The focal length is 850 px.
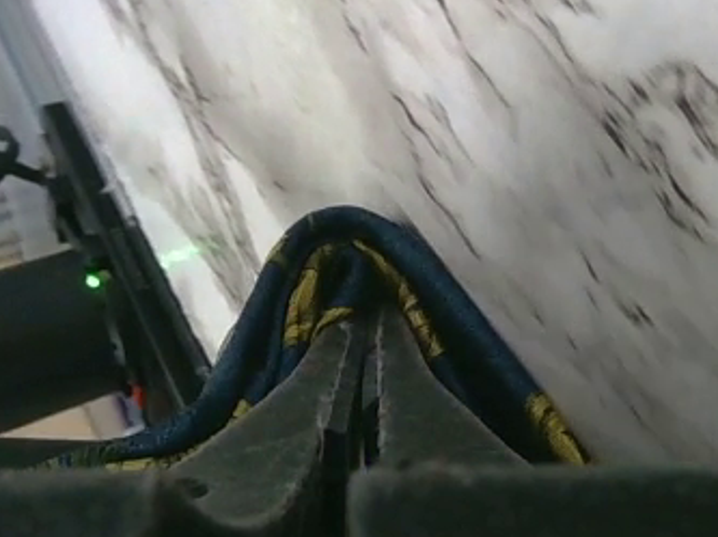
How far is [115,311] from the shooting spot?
0.329m

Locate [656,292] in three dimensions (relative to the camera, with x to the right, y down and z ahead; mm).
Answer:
(35, 3, 98)

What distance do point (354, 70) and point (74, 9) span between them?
0.668 feet

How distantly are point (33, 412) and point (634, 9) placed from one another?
30.3cm

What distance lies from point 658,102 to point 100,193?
28.5 cm

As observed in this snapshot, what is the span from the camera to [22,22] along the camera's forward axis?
41.0 centimetres

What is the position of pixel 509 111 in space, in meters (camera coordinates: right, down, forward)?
(0.020, -0.021, 0.111)

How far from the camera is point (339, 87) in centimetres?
15.0

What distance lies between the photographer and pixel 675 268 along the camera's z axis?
94 millimetres

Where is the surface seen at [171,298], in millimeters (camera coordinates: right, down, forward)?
(-66, 10, 303)

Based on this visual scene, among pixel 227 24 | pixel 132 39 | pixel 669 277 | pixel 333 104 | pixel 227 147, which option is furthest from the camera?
pixel 132 39

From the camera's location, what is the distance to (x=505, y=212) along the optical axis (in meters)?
0.119

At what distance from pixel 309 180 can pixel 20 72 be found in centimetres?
33.4

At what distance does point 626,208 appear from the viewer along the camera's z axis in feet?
0.320

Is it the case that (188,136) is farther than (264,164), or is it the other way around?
(188,136)

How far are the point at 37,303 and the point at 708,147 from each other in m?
0.292

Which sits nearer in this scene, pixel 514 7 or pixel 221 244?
pixel 514 7

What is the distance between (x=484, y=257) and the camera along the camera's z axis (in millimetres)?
127

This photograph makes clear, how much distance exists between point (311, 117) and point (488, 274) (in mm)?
55

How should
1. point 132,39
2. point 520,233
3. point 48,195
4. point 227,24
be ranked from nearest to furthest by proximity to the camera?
point 520,233, point 227,24, point 132,39, point 48,195

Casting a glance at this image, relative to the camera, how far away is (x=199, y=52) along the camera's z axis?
0.207 meters

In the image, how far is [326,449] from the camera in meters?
0.084

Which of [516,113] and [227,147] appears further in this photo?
[227,147]
